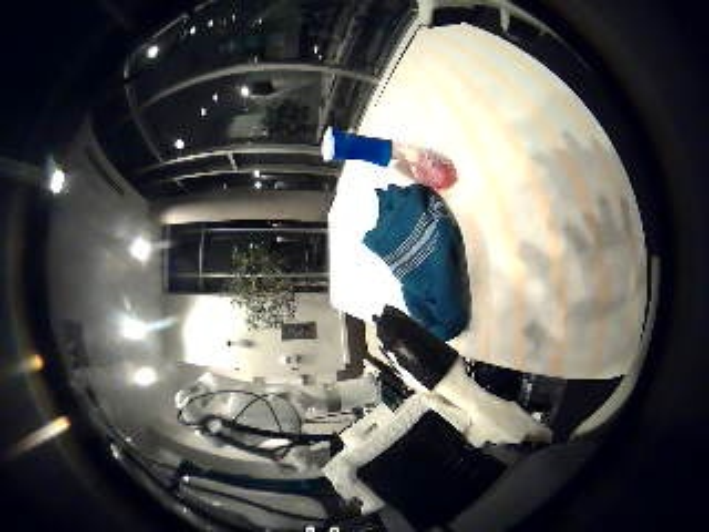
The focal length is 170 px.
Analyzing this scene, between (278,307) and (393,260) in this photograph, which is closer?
(393,260)

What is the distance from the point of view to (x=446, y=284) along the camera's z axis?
0.807 ft

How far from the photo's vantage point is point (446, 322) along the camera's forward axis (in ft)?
0.814

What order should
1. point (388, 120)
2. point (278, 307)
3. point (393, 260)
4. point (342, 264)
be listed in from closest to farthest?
point (393, 260) → point (388, 120) → point (342, 264) → point (278, 307)

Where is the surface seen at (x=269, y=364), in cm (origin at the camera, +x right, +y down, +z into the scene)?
(-164.5, 204.7, 273.4)

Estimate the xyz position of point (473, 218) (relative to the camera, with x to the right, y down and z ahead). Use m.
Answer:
(0.212, -0.074, 0.253)

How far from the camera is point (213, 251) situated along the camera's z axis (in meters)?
3.062

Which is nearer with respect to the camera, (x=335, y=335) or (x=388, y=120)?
(x=388, y=120)

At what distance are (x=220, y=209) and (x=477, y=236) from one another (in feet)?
11.172

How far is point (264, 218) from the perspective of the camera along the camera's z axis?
2.662 meters

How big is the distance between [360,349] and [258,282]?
2140 mm

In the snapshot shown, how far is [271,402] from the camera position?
318 millimetres

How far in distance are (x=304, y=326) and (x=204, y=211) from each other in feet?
9.374

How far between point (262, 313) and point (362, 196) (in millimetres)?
2288

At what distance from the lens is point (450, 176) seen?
27.1 cm

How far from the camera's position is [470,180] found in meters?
0.248

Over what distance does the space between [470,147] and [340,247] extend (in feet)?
3.513

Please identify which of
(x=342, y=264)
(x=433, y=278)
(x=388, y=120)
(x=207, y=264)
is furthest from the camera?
(x=207, y=264)

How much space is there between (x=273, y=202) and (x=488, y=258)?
3115 millimetres

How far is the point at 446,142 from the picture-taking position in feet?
0.946

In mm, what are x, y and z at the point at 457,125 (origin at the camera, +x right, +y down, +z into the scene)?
(216, -280, 247)

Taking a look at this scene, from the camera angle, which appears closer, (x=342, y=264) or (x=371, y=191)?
(x=371, y=191)

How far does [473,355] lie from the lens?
0.234m
